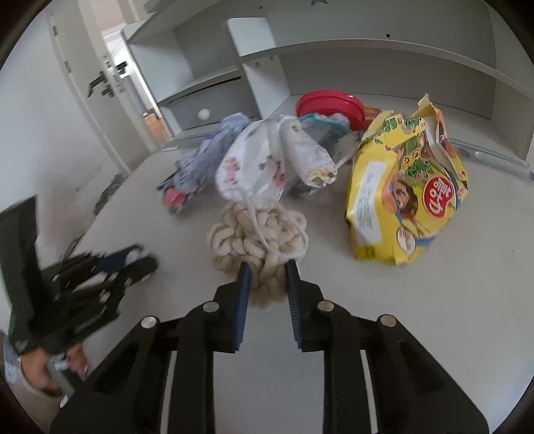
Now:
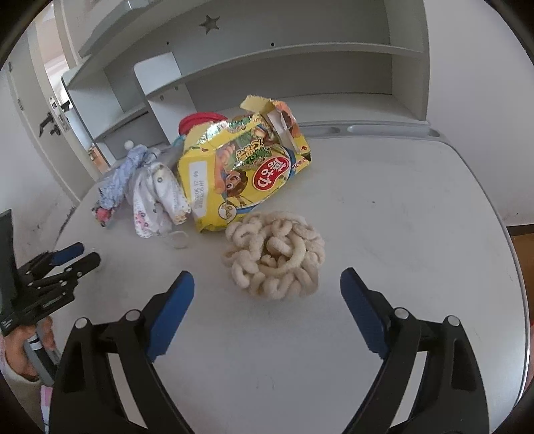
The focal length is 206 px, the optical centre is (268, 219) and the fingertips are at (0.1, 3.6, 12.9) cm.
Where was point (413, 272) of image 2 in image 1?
out of view
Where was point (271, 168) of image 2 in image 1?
[438, 190]
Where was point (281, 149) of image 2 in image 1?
[440, 167]
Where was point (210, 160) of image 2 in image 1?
[391, 163]
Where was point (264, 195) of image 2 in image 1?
[439, 226]
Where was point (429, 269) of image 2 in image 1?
out of view
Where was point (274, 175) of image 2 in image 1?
[443, 200]
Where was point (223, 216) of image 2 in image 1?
[403, 247]
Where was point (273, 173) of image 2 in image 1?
[442, 197]
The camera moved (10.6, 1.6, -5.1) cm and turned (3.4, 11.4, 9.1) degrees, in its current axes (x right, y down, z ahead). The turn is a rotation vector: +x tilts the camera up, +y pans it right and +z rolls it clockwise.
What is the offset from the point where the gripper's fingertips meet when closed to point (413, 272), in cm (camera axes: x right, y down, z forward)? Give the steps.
In image 1: out of view, so can't triangulate
Estimated depth: about 11.9 cm
Right of the camera: about 10.6 cm
Down from the camera: about 3.9 cm
Offset = (right, down, depth) - fingertips = (10.6, 3.9, 11.9) - (0.1, 3.6, 12.9) = (10.5, 0.3, -1.0) cm
Between the fingers? no
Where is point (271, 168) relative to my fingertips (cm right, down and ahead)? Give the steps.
In image 1: (438, 190)
Lens distortion: too large to triangulate
Estimated depth: about 20.4 cm
Right of the camera = (x - centre x) * depth / focal length = (271 - 268) * 20.4 / 206 = 0.3 cm
Down from the camera = (y - centre y) * depth / focal length = (168 - 219) * 20.4 / 206 = -5.1 cm
Offset = (right, down, depth) - fingertips = (0.3, -5.1, 20.4) - (0.1, 3.6, 12.9) = (0.2, -8.7, 7.5) cm
Between the fingers? no
